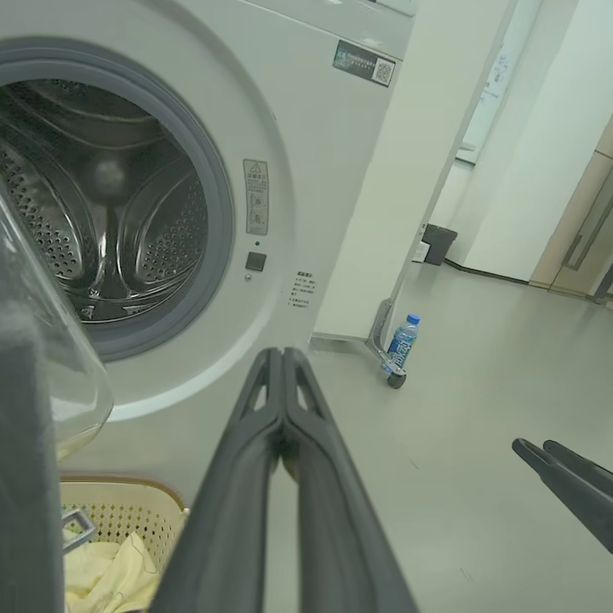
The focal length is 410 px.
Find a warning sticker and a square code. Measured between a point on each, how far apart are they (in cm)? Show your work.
Warning sticker: at (255, 197), depth ~ 45.1 cm
Square code: at (383, 71), depth ~ 40.9 cm
Offset across the image ~ 17.4 cm
Depth offset = 45.1 - 40.9 = 4.2 cm
Distance = sqrt(offset across the image**2 + depth offset**2) = sqrt(17.4**2 + 4.2**2) = 17.9 cm
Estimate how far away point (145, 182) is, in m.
0.448
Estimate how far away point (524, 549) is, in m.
0.844
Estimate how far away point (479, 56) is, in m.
1.090
